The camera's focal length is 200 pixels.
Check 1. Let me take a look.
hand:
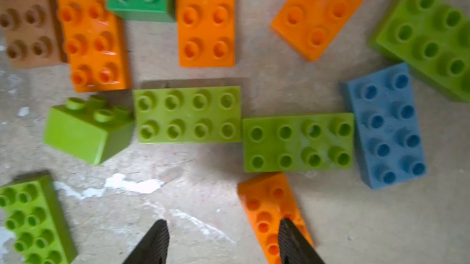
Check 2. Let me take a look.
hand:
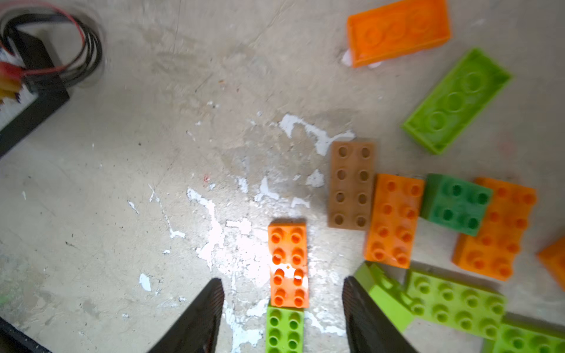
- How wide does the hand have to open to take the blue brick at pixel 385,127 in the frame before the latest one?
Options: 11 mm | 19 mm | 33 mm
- 33 mm
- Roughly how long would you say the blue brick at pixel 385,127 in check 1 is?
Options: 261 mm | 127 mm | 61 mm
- 61 mm
